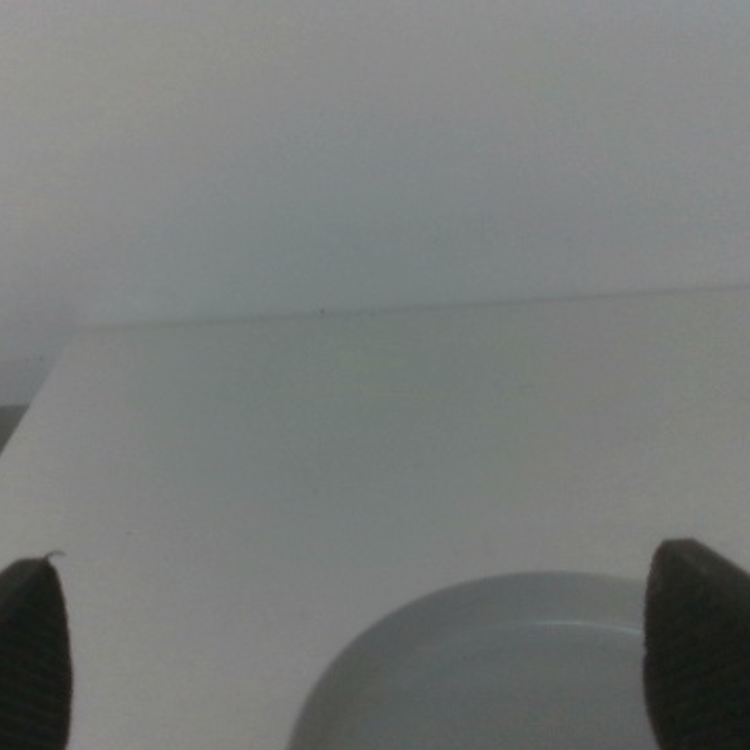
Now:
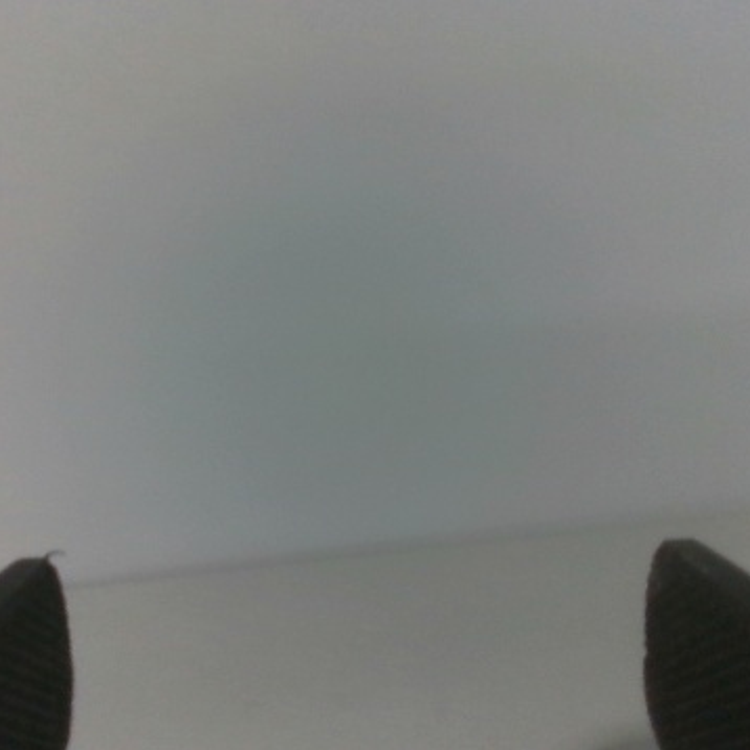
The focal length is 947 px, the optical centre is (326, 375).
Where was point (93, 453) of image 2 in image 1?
[363, 160]
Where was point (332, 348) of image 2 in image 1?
[617, 41]
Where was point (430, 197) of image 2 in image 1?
out of view
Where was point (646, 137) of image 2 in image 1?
out of view
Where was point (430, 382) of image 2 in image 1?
[727, 89]
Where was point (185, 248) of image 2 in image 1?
out of view
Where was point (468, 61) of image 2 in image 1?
out of view
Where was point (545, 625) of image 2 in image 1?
out of view
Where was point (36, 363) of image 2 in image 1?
[315, 48]
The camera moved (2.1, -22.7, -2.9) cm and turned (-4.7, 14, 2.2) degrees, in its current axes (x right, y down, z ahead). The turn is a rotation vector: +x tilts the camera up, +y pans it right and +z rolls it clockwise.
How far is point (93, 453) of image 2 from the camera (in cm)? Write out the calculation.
Match in image 1: (363, 160)
Lens distortion: small
Corrected for the turn = (363, 160) rotated by (4.7, -14, -2.2) degrees = (117, 74)
Parallax in y = 74 - 453 = -379 px
Pixels from centre = 74 - 375 = -301 px
Depth = (focal length * move down - pixels from centre * move ahead) / parallax = (947 * (-22.7) - (-301) * (-2.9)) / (-379) = (-21496.9 - 872.9) / (-379) = -22369.8 / (-379) = 59.0 cm
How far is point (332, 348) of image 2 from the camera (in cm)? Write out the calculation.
Match in image 1: (617, 41)
Lens distortion: small
Corrected for the turn = (617, 41) rotated by (4.7, -14, -2.2) degrees = (368, -40)
Parallax in y = -40 - 348 = -388 px
Pixels from centre = -40 - 375 = -415 px
Depth = (focal length * move down - pixels from centre * move ahead) / parallax = (947 * (-22.7) - (-415) * (-2.9)) / (-388) = (-21496.9 - 1203.5) / (-388) = -22700.4 / (-388) = 58.5 cm
